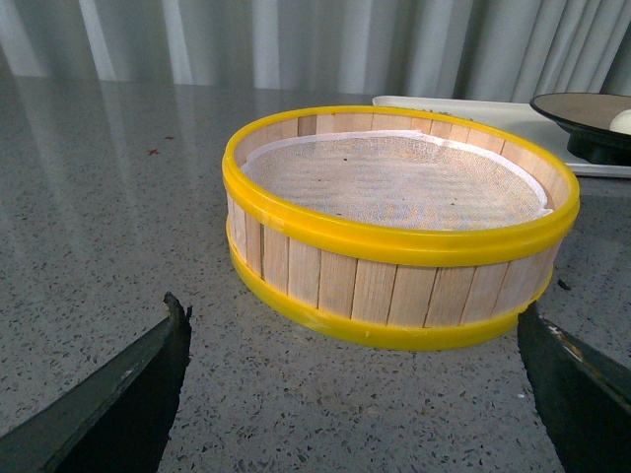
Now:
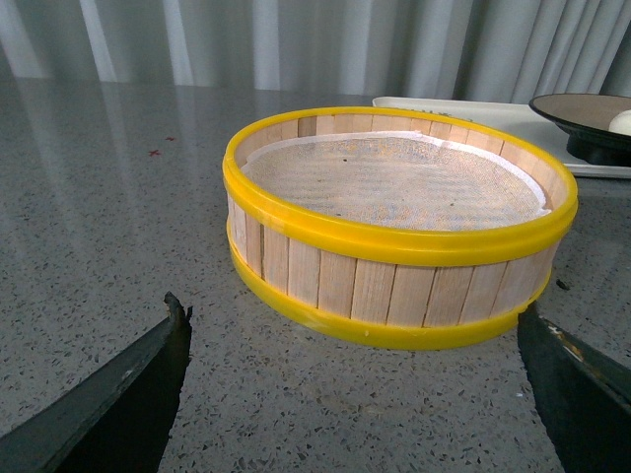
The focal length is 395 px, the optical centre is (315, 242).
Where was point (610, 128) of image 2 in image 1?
[611, 127]
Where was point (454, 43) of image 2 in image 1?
[454, 42]
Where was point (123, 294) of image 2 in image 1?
[122, 294]
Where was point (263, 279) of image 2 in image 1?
[263, 279]
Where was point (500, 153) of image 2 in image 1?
[501, 152]
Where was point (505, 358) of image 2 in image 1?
[506, 358]
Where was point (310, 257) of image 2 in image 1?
[310, 257]
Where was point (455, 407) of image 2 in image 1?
[456, 408]
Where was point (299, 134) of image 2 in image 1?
[299, 133]
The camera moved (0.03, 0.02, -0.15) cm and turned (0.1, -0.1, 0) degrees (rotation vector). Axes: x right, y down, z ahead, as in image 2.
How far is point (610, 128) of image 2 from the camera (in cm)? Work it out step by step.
In image 1: (611, 127)
Lens distortion: small
Without the rotation = (611, 127) rotated by (-0.1, 0.1, 0) degrees = (612, 128)
Shift in x = 612 − 610 = 2 px, too small to triangulate
Depth ≈ 45.9 cm
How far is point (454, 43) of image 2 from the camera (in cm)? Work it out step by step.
In image 1: (454, 42)
Lens distortion: small
Without the rotation = (454, 42) rotated by (-0.1, 0.1, 0) degrees = (455, 43)
Shift in x = 455 − 454 = 1 px, too small to triangulate
Depth ≈ 67.3 cm
